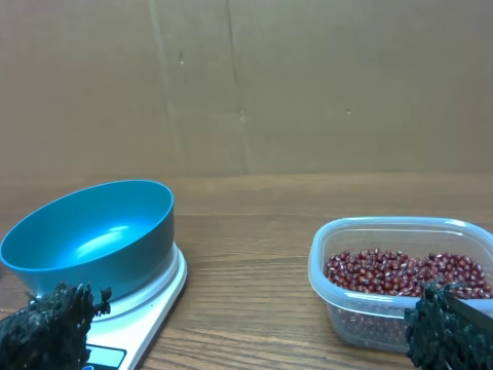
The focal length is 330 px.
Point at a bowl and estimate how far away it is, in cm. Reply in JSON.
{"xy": [96, 239], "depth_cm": 40.8}
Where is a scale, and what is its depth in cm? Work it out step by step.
Position in the image: (125, 330)
Edge pixels: (117, 299), (161, 326)
Size in pixels = sqrt((161 - 117)**2 + (326 - 299)**2) = 52 px
Real size ~ 5.0 cm
Depth = focal length * real size / size in pixels = 330 * 5.0 / 52 = 31.7 cm
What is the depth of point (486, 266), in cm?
28.3
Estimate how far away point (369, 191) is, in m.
0.54
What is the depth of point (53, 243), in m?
0.38
